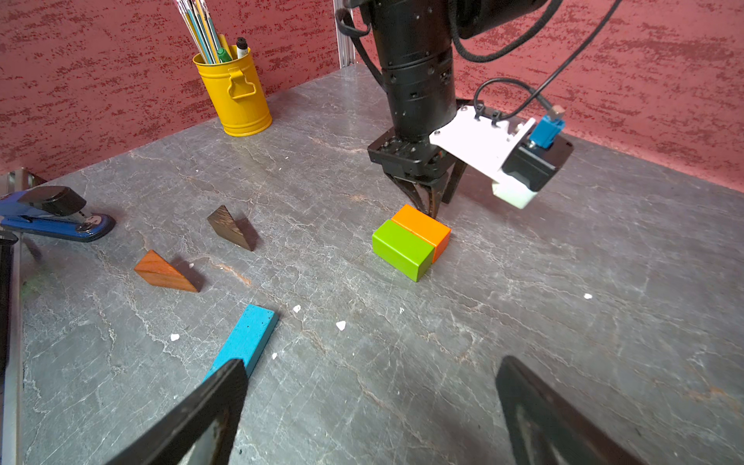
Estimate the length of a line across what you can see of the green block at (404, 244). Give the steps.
Real span: about 3.8 cm
Endpoints: (391, 264), (413, 233)
Span in the image = sqrt((413 - 391)^2 + (264 - 233)^2) = 38 px
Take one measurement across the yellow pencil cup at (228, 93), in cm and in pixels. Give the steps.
Real span: about 8.6 cm
Endpoints: (211, 99), (259, 83)
Span in the image = sqrt((259 - 211)^2 + (99 - 83)^2) = 51 px
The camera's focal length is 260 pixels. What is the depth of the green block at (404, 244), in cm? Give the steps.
Distance from the camera = focal length * real span / span in the image = 260 * 3.8 / 38 = 26.0 cm
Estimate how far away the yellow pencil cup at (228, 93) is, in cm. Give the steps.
Distance from the camera = focal length * real span / span in the image = 260 * 8.6 / 51 = 43.8 cm
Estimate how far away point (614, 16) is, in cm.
35.5
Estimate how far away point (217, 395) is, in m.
0.08
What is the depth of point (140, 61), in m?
0.49
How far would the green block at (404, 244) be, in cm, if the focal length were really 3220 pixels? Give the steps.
Distance from the camera = focal length * real span / span in the image = 3220 * 3.8 / 38 = 322.0 cm
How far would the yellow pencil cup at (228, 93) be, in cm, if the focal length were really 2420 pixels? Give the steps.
Distance from the camera = focal length * real span / span in the image = 2420 * 8.6 / 51 = 408.1 cm
